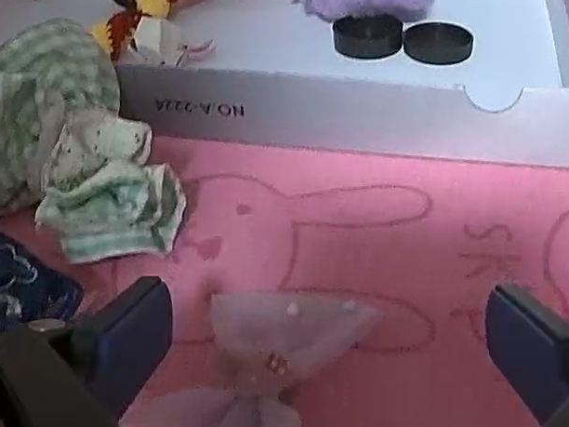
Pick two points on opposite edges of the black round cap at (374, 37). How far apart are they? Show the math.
Physical size: about 3.3 cm
Opposite edges: (333, 37), (402, 37)
Size in pixels = 402 - 333 = 69 px
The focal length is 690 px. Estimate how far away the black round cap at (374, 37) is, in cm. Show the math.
Depth = focal length * physical size / size in pixels = 690 * 3.3 / 69 = 33.0 cm
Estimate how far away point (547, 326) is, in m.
0.10
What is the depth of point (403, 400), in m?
0.17
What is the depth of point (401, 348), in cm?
18.9
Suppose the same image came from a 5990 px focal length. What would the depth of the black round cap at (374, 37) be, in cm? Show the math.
Depth = focal length * physical size / size in pixels = 5990 * 3.3 / 69 = 286.5 cm
